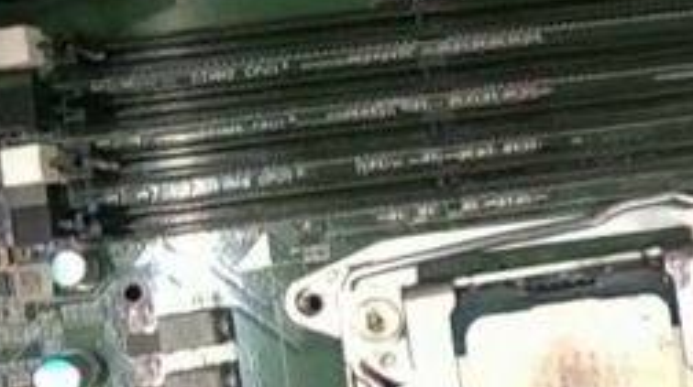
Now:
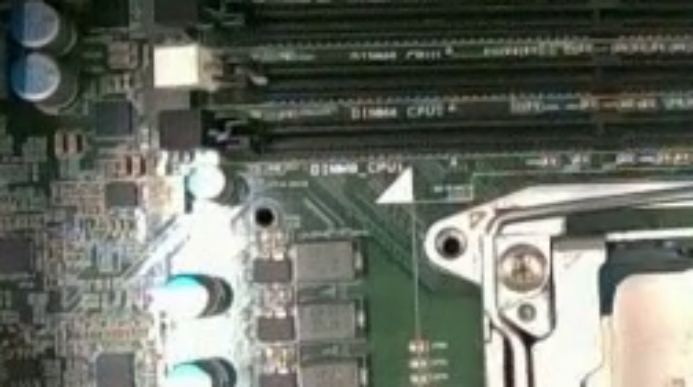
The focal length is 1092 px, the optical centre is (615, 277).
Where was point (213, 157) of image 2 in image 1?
[71, 244]
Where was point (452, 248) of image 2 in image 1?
[313, 306]
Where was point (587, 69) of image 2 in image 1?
[423, 125]
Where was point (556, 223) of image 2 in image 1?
[407, 274]
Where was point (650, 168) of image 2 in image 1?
[494, 212]
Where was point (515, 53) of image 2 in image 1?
[355, 116]
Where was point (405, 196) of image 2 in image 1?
[263, 261]
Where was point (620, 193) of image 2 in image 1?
[465, 239]
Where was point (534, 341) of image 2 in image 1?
out of view
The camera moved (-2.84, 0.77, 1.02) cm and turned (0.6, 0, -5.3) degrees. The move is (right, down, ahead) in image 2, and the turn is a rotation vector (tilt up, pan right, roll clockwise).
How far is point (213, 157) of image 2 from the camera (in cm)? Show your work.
In image 1: (71, 244)
Lens distortion: small
Corrected for the turn = (71, 244) rotated by (-0.6, 0, 5.3) degrees = (76, 205)
Shift in x = 76 - 213 = -137 px
Pixels from centre = 76 - 615 = -539 px
Depth = (focal length * move right - pixels from centre * move ahead) / shift = (1092 * (-2.84) - (-539) * 1.02) / (-137) = (-3101.28 - (-549.78)) / (-137) = -2551.5 / (-137) = 18.6 cm
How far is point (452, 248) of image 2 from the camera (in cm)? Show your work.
In image 1: (313, 306)
Lens distortion: small
Corrected for the turn = (313, 306) rotated by (-0.6, 0, 5.3) degrees = (311, 289)
Shift in x = 311 - 452 = -141 px
Pixels from centre = 311 - 615 = -304 px
Depth = (focal length * move right - pixels from centre * move ahead) / shift = (1092 * (-2.84) - (-304) * 1.02) / (-141) = (-3101.28 - (-310.08)) / (-141) = -2791.2 / (-141) = 19.8 cm
